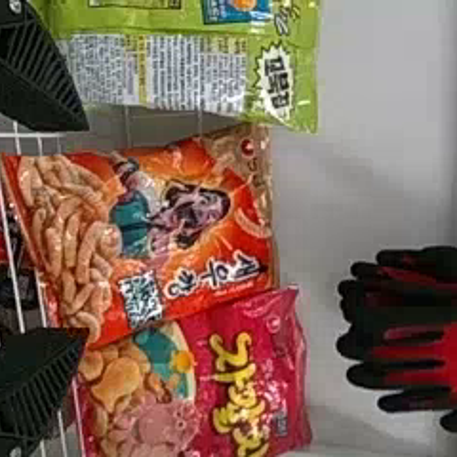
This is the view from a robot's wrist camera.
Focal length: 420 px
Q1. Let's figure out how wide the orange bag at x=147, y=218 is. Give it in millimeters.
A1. ~200 millimeters

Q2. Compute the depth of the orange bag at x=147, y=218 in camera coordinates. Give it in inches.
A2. ~13.0 inches

